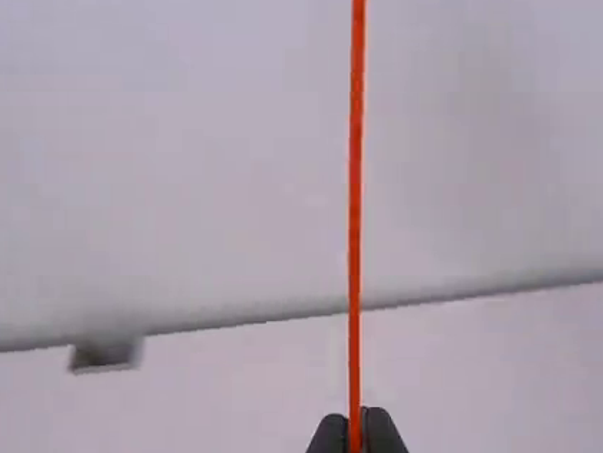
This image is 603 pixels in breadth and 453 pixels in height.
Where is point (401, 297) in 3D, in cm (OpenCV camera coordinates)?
(9.5, 6.7, 52.3)

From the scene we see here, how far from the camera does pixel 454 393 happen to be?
445mm

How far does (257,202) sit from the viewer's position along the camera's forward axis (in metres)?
0.434

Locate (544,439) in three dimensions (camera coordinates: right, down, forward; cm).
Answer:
(18.5, 16.2, 40.8)

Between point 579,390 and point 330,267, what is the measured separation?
0.228m

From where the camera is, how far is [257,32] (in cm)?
33.1

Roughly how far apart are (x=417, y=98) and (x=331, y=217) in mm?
123

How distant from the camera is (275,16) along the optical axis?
324 mm

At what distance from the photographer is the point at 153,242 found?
46.7 cm

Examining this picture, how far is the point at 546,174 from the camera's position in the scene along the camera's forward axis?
0.412 metres

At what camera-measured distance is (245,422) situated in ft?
1.508

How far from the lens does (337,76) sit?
352 millimetres

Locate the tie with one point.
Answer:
[357, 156]

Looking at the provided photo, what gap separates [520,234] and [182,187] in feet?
0.909

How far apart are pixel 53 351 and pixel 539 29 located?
1.593 ft

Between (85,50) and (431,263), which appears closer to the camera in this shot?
(85,50)

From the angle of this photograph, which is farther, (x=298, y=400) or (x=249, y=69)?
(x=298, y=400)

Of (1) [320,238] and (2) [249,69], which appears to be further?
(1) [320,238]
